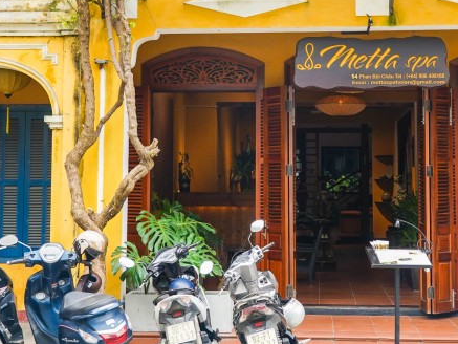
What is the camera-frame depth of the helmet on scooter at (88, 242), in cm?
606.2
